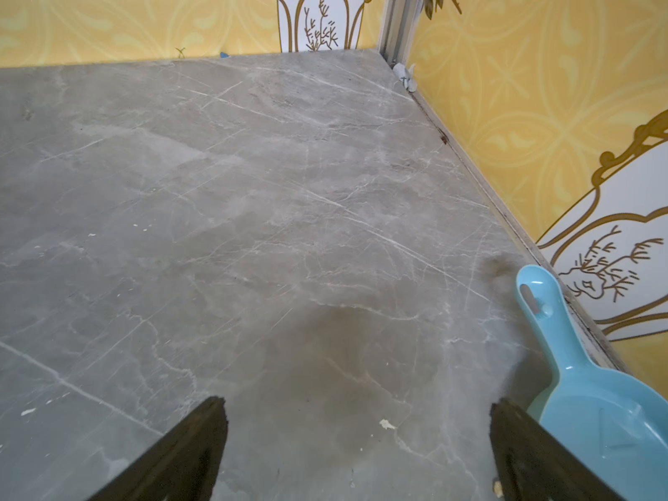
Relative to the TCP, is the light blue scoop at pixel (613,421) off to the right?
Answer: Yes.
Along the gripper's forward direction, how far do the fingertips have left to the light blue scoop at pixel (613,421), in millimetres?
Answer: 66 millimetres.
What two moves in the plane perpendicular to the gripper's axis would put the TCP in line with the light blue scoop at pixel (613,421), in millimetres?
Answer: Right by 184 millimetres and down by 100 millimetres.
